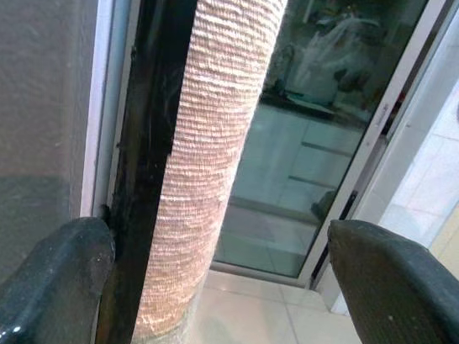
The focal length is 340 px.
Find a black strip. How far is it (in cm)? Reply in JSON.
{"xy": [166, 13], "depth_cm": 7.2}
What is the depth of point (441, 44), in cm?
103.1
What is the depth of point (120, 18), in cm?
7.6
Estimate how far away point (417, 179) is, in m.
1.090
